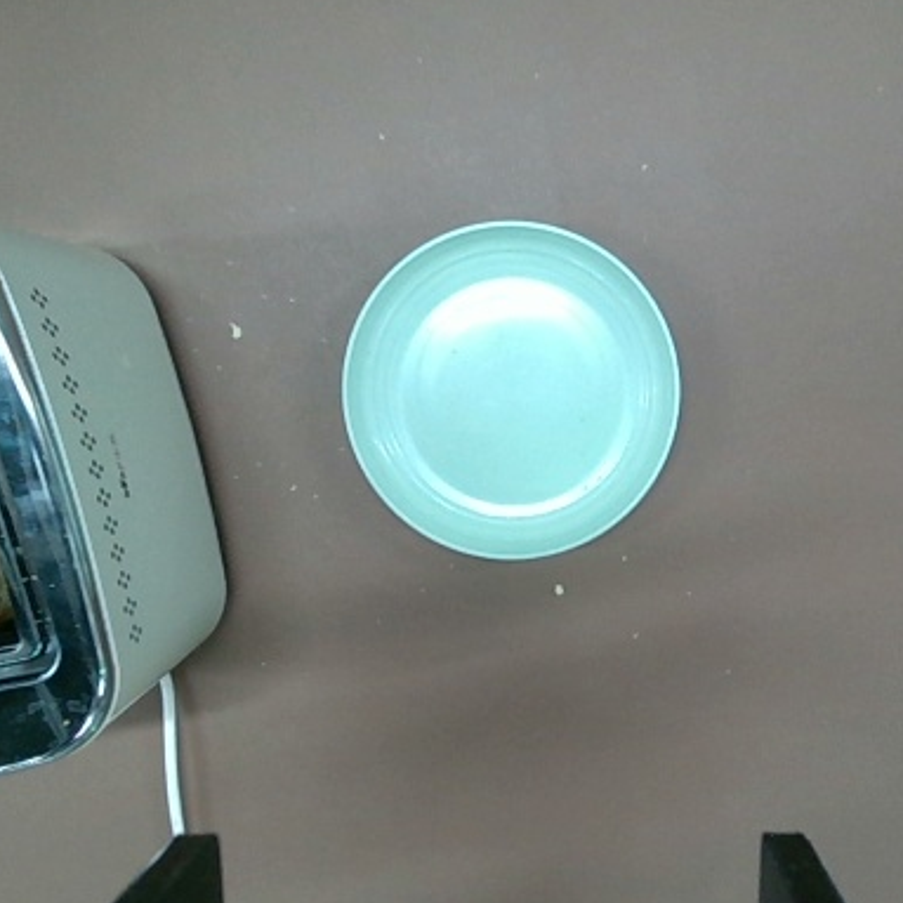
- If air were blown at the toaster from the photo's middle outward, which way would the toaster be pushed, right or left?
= left
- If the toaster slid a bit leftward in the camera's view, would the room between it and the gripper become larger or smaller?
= larger
